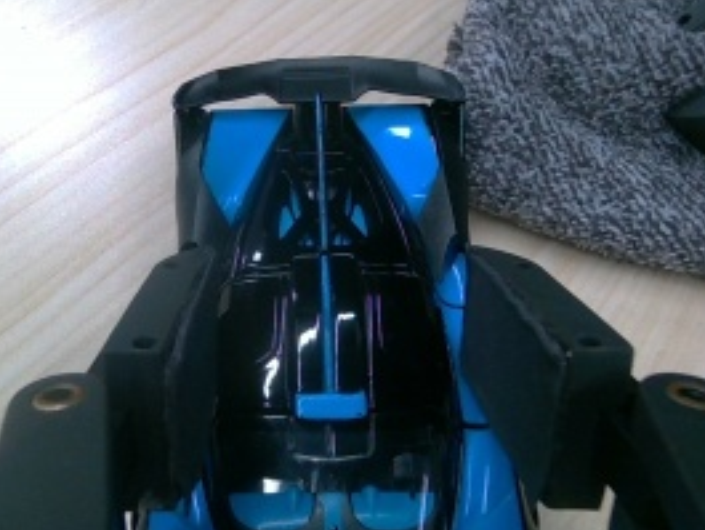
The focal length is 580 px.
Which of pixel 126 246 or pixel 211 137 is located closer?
pixel 211 137

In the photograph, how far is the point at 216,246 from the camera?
10.1 cm

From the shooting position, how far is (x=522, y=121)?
0.142 m

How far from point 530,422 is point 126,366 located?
5.1 cm

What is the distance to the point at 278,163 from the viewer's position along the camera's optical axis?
0.114 m

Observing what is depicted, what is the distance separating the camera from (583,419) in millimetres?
72

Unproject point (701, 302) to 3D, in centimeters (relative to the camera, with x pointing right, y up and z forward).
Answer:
(8.4, -0.9, 15.1)

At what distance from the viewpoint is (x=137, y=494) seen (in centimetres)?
6.8

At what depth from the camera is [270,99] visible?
131 mm

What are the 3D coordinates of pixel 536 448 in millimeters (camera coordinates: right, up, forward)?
(23, -23, 76)

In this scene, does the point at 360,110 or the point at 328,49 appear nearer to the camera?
the point at 360,110

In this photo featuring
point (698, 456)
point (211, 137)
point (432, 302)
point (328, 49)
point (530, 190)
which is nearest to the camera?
point (698, 456)

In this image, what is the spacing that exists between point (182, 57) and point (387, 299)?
0.456 feet

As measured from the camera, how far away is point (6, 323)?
0.133m

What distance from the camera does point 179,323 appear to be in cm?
7.4

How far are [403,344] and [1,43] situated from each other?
0.618 feet

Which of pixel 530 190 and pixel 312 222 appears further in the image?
pixel 530 190

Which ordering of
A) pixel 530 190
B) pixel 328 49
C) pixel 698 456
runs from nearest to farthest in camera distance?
pixel 698 456
pixel 530 190
pixel 328 49

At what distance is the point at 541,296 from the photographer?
3.25 inches

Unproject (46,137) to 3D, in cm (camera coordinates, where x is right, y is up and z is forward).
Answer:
(-9.4, 3.9, 16.8)

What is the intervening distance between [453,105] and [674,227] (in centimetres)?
6.0

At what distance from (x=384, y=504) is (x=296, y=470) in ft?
0.043
